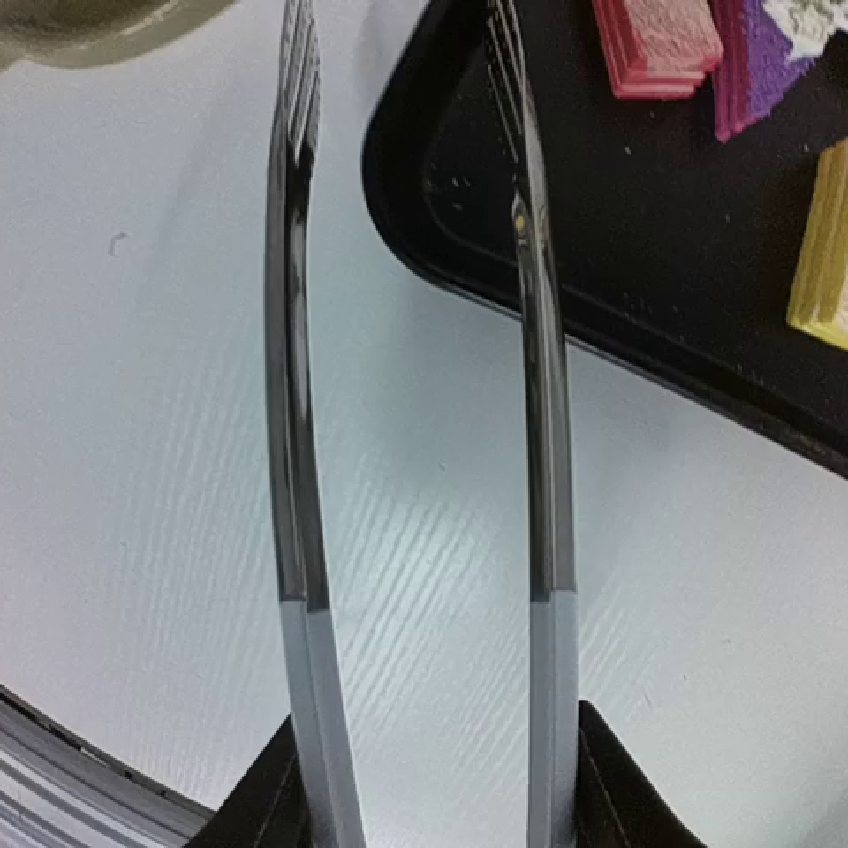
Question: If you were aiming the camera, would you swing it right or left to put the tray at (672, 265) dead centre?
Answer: right

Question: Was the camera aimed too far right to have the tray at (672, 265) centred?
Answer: no

